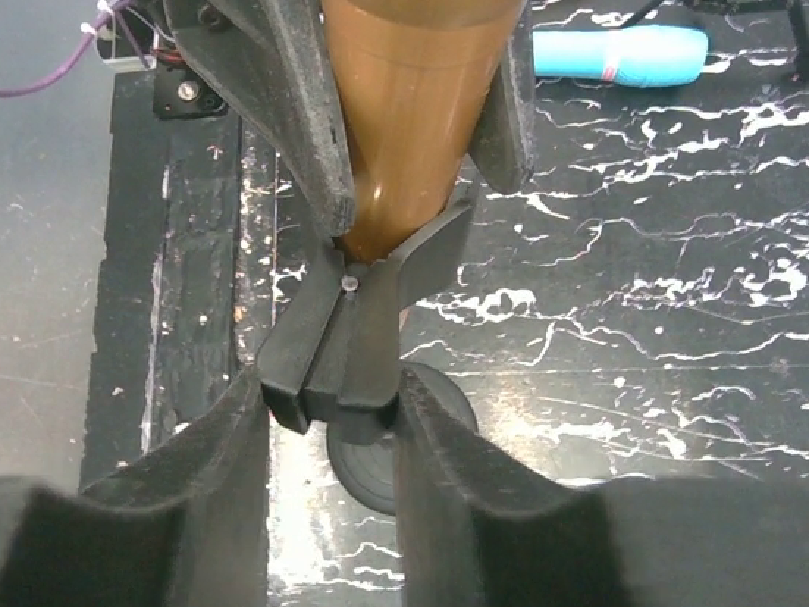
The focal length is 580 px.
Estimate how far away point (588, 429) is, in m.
0.407
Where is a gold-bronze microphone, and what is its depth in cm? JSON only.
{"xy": [422, 19], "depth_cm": 8.9}
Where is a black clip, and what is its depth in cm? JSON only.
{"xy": [328, 357], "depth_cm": 13.0}
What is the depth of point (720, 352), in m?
0.407
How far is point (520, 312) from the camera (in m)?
0.435
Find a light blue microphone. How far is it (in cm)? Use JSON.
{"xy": [643, 56], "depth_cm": 43.5}
